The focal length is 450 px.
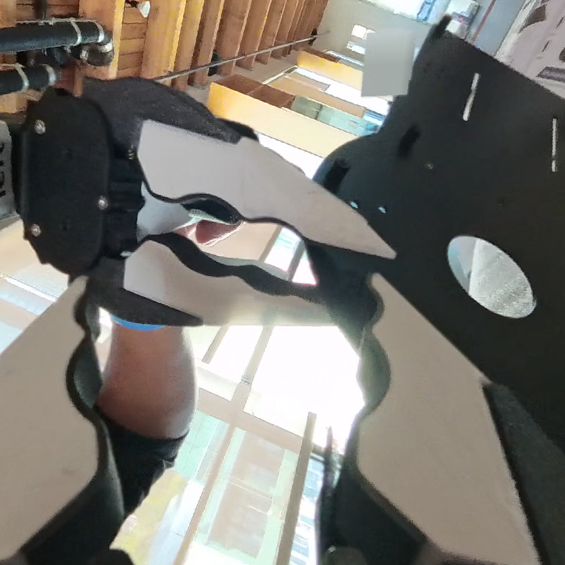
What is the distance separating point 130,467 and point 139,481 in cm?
2.2

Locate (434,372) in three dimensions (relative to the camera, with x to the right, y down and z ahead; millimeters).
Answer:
(30, 19, 94)

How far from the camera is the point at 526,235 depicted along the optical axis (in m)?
0.211

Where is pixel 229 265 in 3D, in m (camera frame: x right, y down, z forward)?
(-0.022, -0.006, 0.175)

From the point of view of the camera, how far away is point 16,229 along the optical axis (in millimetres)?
2440

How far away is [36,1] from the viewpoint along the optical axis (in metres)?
2.897

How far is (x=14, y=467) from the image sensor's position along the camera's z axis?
0.213ft

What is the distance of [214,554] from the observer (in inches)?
68.39

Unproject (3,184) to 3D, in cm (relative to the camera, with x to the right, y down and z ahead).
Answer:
(-11.8, -4.0, 17.9)

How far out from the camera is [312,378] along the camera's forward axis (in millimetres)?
2688

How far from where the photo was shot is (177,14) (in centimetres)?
436.6

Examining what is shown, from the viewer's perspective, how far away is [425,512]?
0.214 feet

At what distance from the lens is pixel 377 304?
0.392ft
